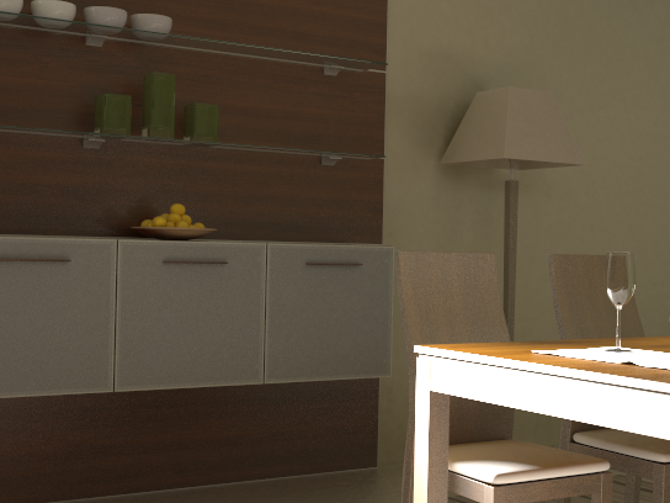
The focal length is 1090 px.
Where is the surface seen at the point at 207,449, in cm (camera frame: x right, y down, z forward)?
(-54, 84, 469)

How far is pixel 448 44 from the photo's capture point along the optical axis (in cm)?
534

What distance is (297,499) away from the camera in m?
4.45

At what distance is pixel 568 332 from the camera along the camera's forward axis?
3.35 m

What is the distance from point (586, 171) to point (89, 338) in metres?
2.94

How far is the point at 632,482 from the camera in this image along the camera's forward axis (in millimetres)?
3521

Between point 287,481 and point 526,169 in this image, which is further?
point 526,169

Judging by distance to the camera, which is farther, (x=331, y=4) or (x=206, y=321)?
(x=331, y=4)

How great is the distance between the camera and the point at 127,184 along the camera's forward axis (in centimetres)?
450

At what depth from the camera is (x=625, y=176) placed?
595 centimetres

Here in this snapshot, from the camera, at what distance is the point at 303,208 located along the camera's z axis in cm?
490

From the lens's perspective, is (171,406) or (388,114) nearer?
(171,406)

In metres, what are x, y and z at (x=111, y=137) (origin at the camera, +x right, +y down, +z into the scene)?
(-0.85, -0.44, 4.25)

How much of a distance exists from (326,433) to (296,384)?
0.93 feet

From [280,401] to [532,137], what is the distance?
1.65m

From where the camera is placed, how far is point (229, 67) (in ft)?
15.5

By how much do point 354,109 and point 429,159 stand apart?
1.64 ft

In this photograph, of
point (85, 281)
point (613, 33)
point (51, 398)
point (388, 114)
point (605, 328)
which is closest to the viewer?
point (605, 328)

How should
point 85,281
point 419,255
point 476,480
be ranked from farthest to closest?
point 85,281 > point 419,255 > point 476,480

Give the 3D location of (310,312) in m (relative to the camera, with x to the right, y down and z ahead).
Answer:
(-0.10, 0.25, 4.53)

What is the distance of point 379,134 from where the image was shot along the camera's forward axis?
5100mm

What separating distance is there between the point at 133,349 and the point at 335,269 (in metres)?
0.92

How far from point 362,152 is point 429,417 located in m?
2.61
